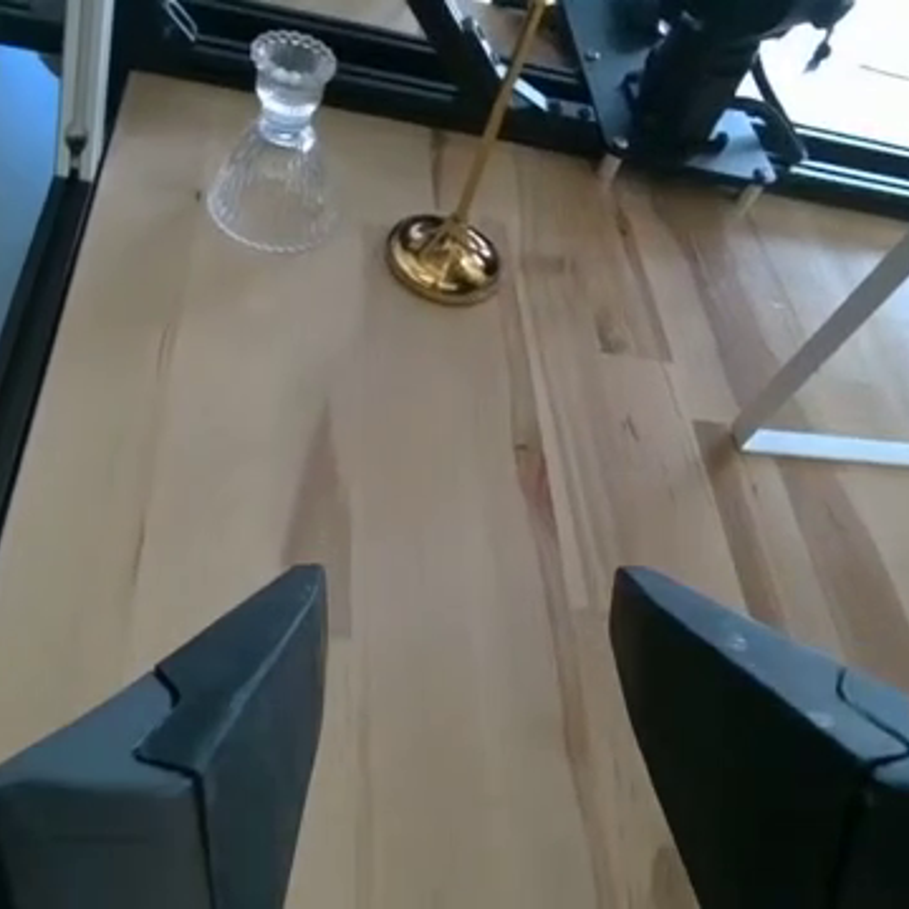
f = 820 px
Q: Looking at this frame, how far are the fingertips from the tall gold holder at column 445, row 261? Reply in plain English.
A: About 35 cm from the tall gold holder at column 445, row 261.
